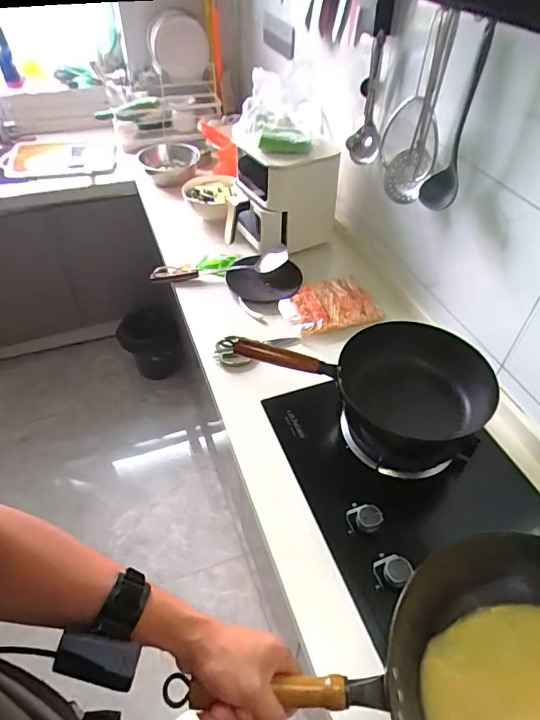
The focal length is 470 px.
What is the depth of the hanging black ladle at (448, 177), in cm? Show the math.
Opposite edges: (495, 26), (423, 206)
Actual size ≈ 37.2 cm
Size in the image = √((495 - 423)² + (206 - 26)²) = 194 px
Depth = focal length · actual size / size in the image = 470 · 37.2 / 194 = 90.1 cm
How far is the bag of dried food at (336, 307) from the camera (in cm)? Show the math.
Opposite edges: (281, 316), (370, 297)
Actual size ≈ 24.2 cm
Size in the image = √((370 - 281)² + (316 - 297)²) = 91 px
Depth = focal length · actual size / size in the image = 470 · 24.2 / 91 = 125.0 cm
